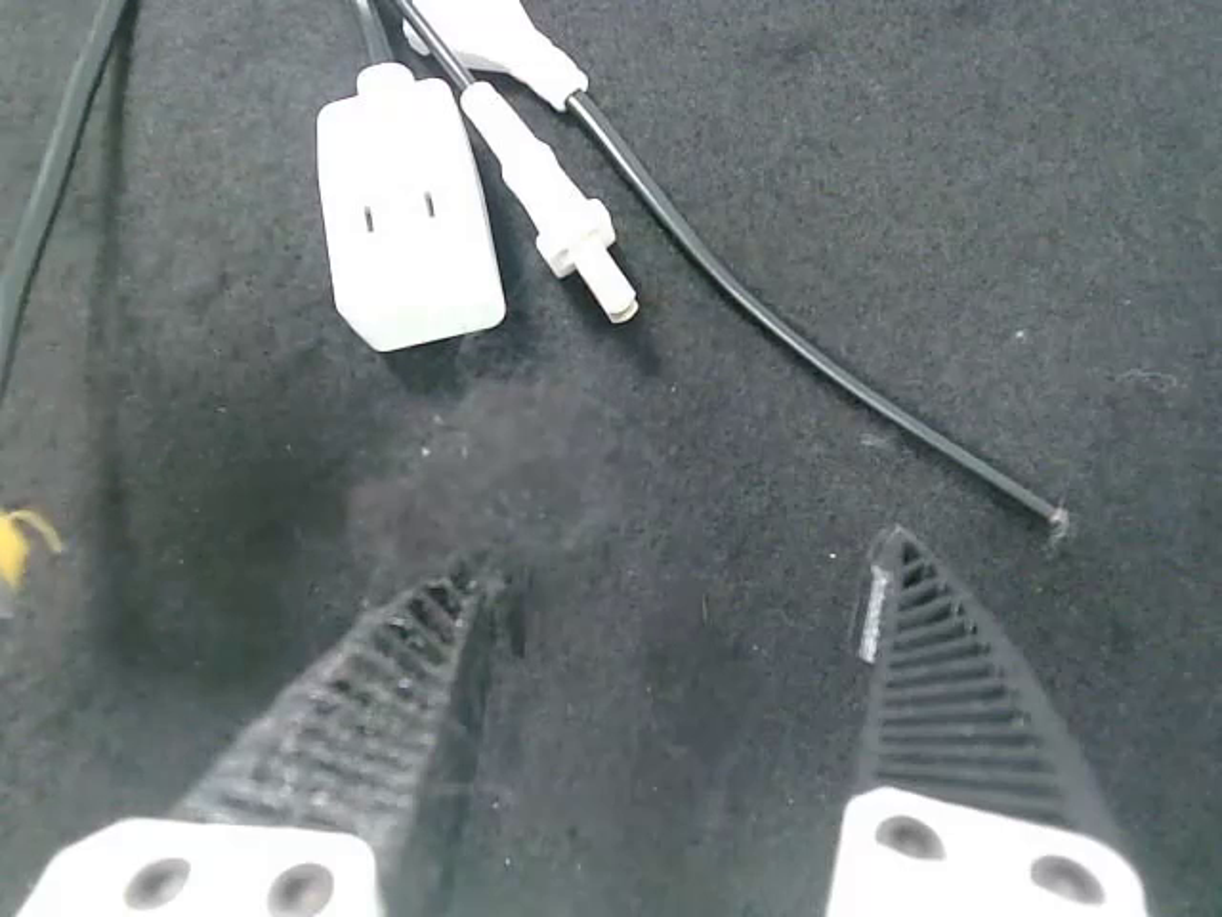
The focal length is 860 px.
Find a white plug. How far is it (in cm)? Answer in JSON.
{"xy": [405, 218], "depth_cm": 16.5}
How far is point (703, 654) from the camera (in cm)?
16.6
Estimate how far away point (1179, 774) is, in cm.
15.4
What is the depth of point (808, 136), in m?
0.182
